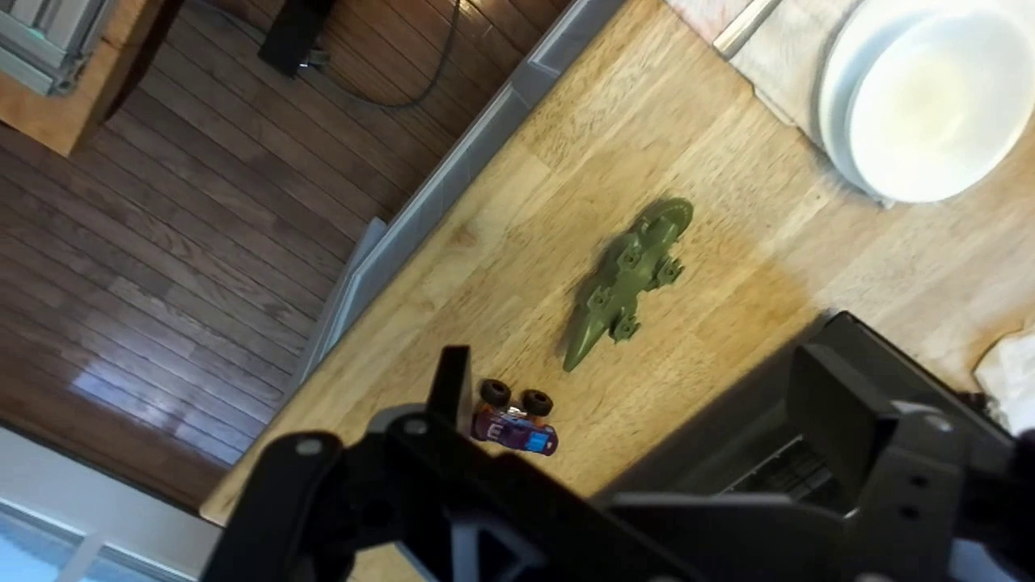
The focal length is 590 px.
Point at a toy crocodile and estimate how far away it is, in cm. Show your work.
Pixel: (637, 269)
Edge pixels: (563, 366), (689, 202)
Size in the image = √((689 - 563)² + (366 - 202)²) = 207 px
Actual size ≈ 16.5 cm
Depth = focal length · actual size / size in the image = 590 · 16.5 / 207 = 47.0 cm
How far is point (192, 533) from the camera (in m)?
1.755
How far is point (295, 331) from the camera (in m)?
1.547
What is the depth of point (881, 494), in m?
0.088
